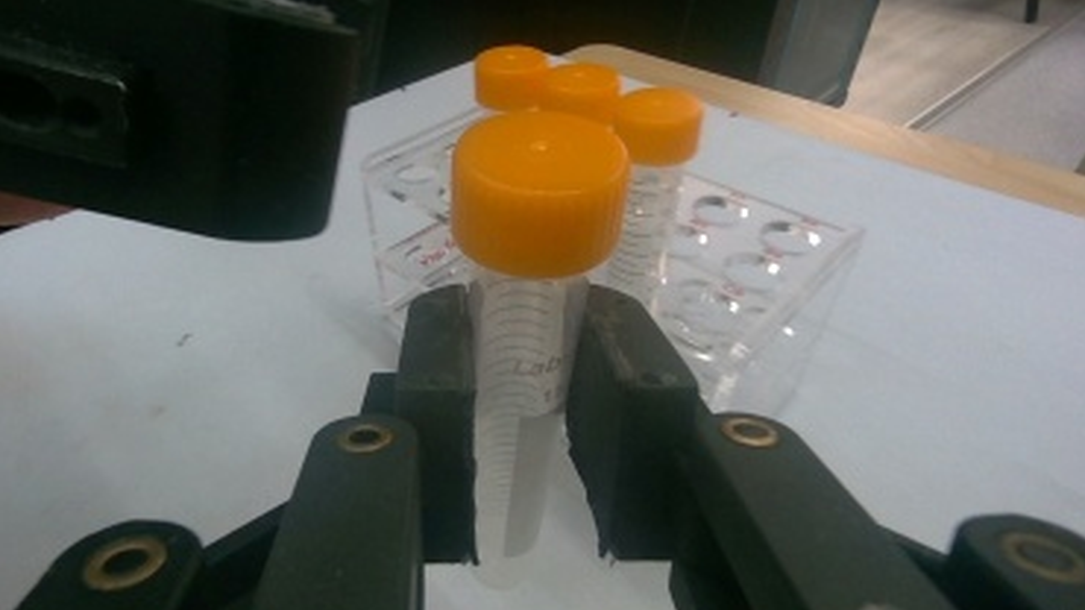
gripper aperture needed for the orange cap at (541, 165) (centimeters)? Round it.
~2 cm.
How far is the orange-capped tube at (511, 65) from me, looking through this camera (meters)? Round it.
~0.17 m.
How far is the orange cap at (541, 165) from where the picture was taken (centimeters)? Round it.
~7 cm.
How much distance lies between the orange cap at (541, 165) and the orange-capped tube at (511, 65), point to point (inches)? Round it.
~5 in.
